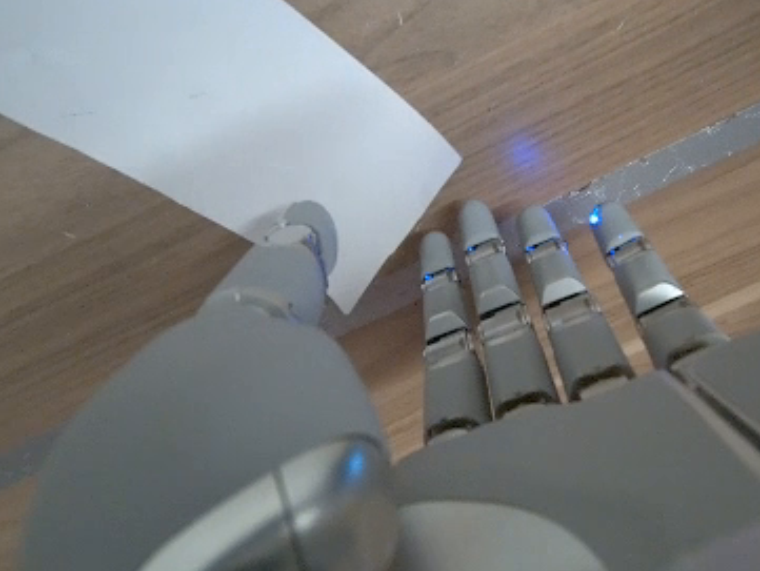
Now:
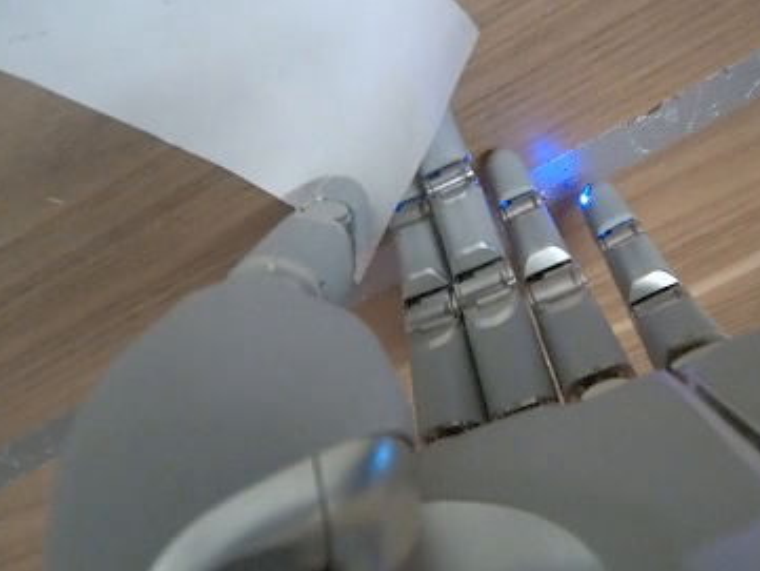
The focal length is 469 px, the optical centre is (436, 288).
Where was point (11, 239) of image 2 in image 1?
[25, 265]
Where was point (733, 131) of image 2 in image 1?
[655, 209]
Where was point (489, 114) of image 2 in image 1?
[446, 183]
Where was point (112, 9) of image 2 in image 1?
[138, 86]
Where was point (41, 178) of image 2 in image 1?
[59, 215]
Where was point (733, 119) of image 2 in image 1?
[654, 198]
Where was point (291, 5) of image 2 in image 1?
[282, 91]
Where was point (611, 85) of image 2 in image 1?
[547, 165]
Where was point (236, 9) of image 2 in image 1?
[238, 91]
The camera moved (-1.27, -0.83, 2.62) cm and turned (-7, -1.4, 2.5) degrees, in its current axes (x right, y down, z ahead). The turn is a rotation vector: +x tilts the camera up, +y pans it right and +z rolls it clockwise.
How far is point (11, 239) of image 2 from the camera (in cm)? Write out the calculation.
Same point in image 1: (25, 265)
Lens distortion: small
Without the rotation = (25, 265) rotated by (7, 1.4, -2.5) degrees = (39, 226)
Parallax in x = 39 - 11 = 28 px
Pixels from centre = 39 - 436 = -397 px
Depth = (focal length × move right - pixels from centre × move ahead) / parallax = (469 × (-1.27) - (-397) × 2.62) / 28 = (-595.63 - (-1040.14)) / 28 = 444.51 / 28 = 15.9 cm
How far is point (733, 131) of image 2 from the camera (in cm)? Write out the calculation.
Same point in image 1: (655, 209)
Lens distortion: small, but non-square pixels can throw off triangulation
Depth by eye ≈ 19.6 cm
